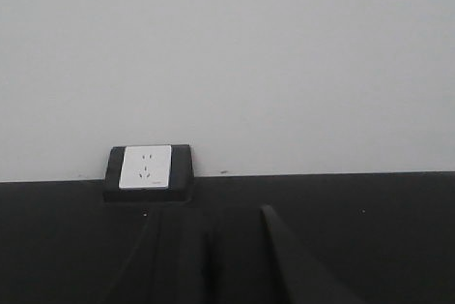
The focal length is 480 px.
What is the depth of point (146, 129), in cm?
85.2
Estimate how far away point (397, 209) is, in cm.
72.9
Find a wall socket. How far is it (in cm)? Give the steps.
Position in the image: (147, 164)
Edges: (122, 167), (170, 167)
Size in pixels = 170 - 122 = 48 px
Physical size: about 8.4 cm
Depth = focal length * physical size / size in pixels = 480 * 8.4 / 48 = 84.0 cm
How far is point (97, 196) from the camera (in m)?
0.84
